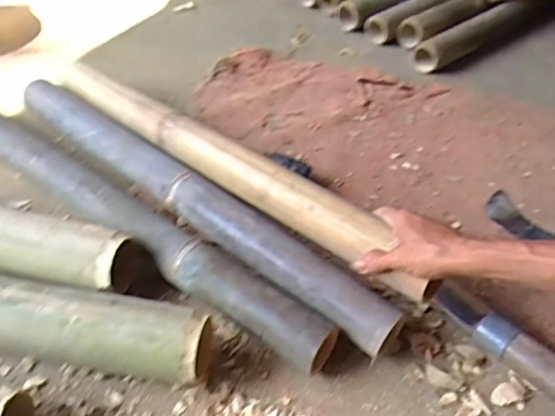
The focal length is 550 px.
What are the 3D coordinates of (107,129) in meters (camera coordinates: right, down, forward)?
(-0.235, -0.108, 0.763)

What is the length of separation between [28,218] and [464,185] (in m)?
0.56

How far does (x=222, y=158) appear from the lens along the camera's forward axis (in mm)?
681

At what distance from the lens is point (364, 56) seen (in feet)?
3.39

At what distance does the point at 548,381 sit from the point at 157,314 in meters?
0.39

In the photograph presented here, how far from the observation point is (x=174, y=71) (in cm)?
101.7

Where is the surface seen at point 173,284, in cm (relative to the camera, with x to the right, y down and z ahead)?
(-11.8, 8.7, 63.0)

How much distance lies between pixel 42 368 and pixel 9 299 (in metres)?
0.09

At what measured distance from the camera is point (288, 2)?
1209 mm

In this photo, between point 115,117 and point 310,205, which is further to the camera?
point 115,117

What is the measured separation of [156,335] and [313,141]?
41.4 centimetres

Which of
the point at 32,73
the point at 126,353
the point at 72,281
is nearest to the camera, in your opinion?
the point at 126,353

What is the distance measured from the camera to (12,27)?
1.11m

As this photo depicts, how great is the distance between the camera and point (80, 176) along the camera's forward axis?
68.7 centimetres

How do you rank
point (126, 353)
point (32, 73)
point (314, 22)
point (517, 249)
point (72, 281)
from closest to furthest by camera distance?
point (517, 249) → point (126, 353) → point (72, 281) → point (32, 73) → point (314, 22)

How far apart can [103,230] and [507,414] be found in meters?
0.46

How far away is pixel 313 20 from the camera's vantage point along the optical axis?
1.14 meters

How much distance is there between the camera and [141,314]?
0.53m

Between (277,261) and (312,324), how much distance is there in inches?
3.39

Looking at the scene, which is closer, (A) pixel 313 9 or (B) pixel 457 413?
(B) pixel 457 413

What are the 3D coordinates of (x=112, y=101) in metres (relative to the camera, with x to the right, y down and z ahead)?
(-0.235, -0.152, 0.786)

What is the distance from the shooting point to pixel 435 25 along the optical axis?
43.40 inches

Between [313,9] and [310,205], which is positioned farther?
[313,9]
